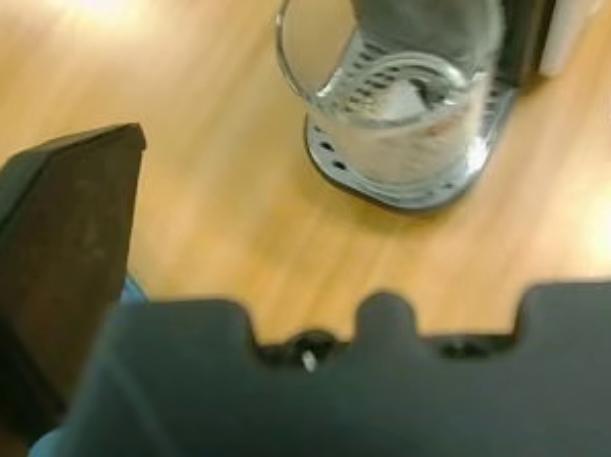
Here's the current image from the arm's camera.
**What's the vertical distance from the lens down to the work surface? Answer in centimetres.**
27.5 cm

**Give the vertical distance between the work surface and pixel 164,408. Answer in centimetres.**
22.5 cm

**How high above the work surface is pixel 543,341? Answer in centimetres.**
21.9 cm

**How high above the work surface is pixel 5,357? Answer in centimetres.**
20.1 cm

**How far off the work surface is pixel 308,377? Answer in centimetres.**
22.2 cm

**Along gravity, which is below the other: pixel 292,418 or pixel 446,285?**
pixel 446,285

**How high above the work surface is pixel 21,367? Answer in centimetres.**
19.8 cm

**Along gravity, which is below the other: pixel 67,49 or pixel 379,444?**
pixel 67,49

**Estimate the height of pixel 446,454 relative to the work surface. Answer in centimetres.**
22.5 cm

